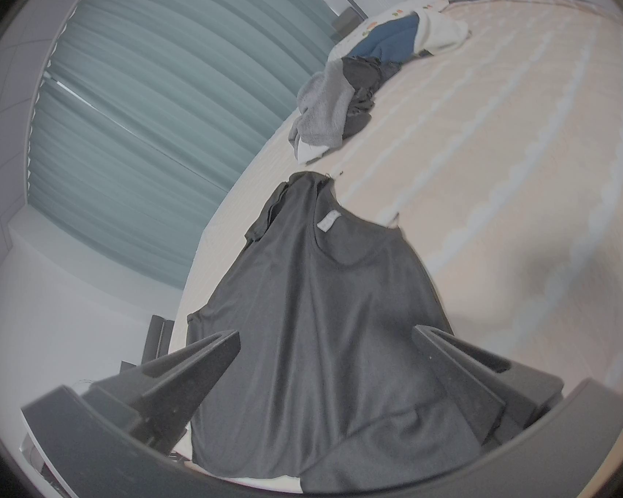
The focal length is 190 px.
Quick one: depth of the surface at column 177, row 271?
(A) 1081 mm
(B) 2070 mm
B
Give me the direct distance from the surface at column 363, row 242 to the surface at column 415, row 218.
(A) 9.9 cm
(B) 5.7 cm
B
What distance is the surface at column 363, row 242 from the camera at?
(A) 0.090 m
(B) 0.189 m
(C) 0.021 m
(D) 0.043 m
B
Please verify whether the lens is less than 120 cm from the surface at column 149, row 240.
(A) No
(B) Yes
A
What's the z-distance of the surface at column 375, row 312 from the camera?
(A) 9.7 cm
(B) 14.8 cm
B
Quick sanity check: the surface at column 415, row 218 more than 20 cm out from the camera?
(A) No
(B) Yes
A
